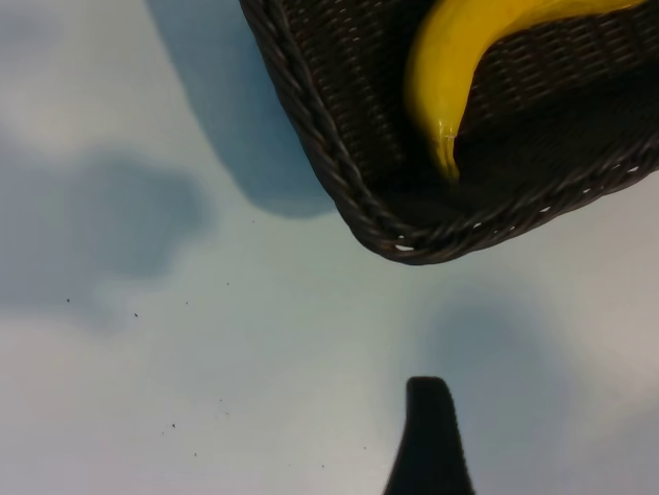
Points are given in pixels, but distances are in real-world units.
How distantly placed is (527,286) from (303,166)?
0.523 feet

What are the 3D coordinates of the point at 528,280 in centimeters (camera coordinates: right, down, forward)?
(12.6, 2.1, 34.3)

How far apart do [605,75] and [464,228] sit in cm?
18.9

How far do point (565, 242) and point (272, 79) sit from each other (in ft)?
0.730

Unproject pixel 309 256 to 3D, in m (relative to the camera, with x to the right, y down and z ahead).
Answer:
(-0.012, 0.005, 0.315)

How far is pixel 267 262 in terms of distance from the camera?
12.21 inches

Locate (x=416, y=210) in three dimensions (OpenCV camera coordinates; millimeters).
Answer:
(42, -18, 260)

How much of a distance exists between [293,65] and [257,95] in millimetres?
92

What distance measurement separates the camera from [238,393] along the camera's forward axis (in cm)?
29.9

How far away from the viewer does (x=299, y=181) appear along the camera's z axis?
0.319m

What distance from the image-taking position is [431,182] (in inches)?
12.00

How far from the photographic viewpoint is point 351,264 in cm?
32.0

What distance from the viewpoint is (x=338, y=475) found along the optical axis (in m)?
0.306

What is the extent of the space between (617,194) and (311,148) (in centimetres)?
23.8

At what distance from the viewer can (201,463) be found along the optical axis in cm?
29.2

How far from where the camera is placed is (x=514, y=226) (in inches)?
9.39

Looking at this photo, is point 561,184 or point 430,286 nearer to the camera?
point 561,184

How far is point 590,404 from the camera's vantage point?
343 millimetres

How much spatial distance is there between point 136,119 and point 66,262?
0.086 m
